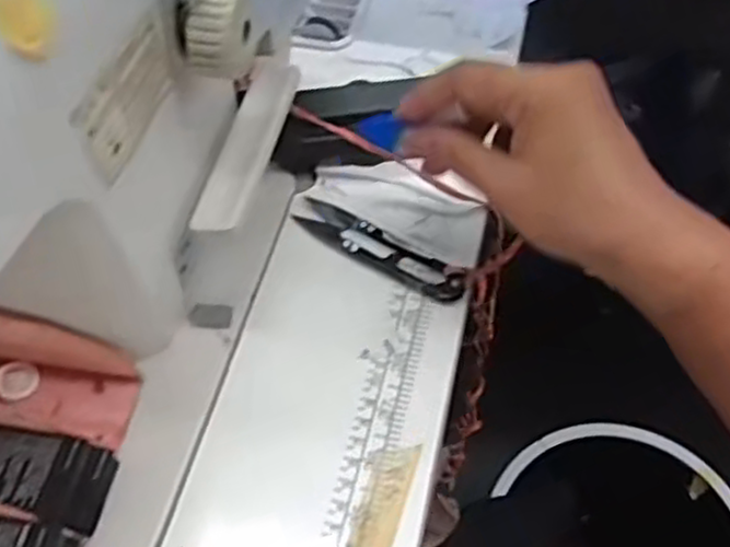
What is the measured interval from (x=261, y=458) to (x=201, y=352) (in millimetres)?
63

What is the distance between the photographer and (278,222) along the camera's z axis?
17.33 inches

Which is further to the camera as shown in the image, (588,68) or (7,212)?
(588,68)

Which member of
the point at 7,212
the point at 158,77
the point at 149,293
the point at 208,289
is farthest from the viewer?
the point at 208,289

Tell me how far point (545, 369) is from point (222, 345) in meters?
0.756

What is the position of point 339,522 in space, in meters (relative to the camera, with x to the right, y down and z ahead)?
(-0.011, 0.107, 0.351)

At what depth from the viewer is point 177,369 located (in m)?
0.394

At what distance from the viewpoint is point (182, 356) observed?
15.67 inches

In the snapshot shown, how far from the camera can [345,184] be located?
0.457 m

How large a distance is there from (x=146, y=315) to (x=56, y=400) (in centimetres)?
6.1

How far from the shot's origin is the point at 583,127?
0.337 meters

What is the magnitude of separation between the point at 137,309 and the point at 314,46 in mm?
224

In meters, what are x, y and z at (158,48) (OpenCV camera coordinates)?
(-0.083, -0.091, 0.324)

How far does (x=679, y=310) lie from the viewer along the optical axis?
34.7 cm

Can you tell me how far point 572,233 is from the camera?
0.342 metres

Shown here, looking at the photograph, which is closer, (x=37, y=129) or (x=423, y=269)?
(x=37, y=129)

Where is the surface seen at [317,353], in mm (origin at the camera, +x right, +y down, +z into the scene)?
(-23, 39, 398)

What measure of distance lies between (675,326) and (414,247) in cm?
13.6

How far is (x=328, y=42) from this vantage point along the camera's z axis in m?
0.508

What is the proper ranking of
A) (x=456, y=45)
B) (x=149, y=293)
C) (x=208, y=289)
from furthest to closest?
(x=456, y=45), (x=208, y=289), (x=149, y=293)

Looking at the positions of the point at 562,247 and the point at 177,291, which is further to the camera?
the point at 177,291

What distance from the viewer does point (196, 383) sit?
38.9cm
